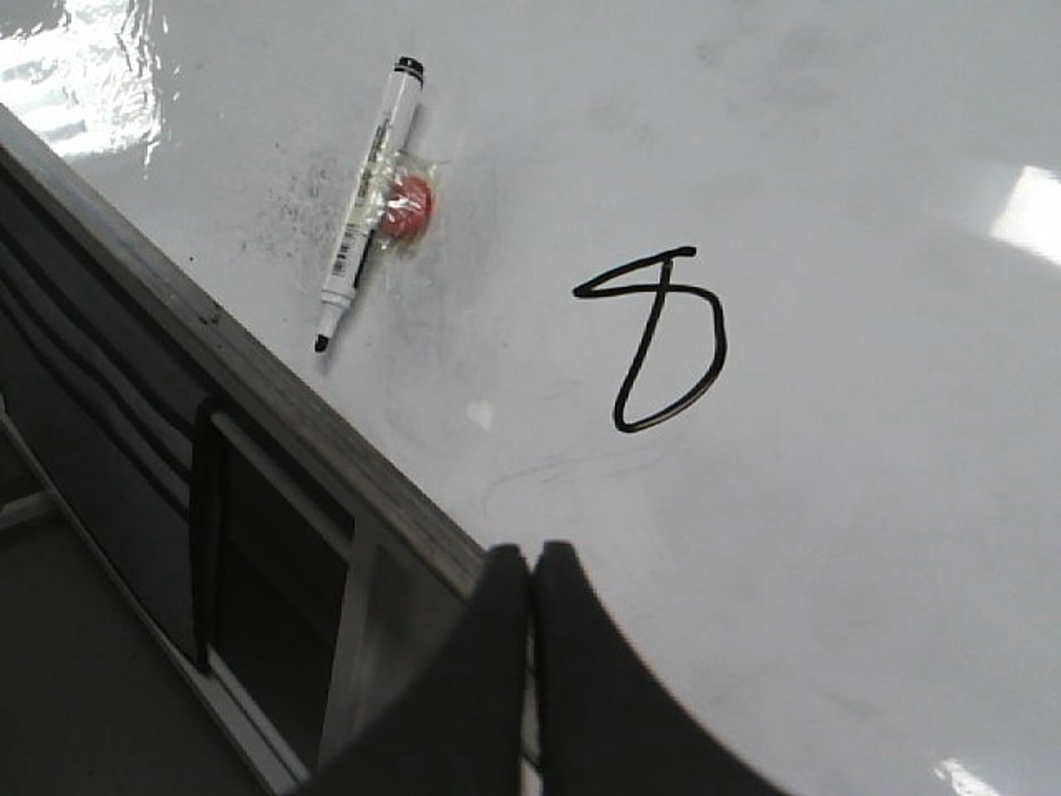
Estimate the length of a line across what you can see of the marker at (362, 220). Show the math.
True size ≈ 14.0 cm
Edge pixels: (321, 351), (413, 58)
Apparent size = √((413 - 321)² + (351 - 58)²) = 307 px
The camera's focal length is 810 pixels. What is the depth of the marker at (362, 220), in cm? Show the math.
Distance from the camera = focal length × true size / apparent size = 810 × 14.0 / 307 = 36.9 cm
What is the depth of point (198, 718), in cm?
104.0
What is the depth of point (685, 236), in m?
0.321
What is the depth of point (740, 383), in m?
0.297
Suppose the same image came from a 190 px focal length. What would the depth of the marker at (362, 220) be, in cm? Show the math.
Distance from the camera = focal length × true size / apparent size = 190 × 14.0 / 307 = 8.7 cm
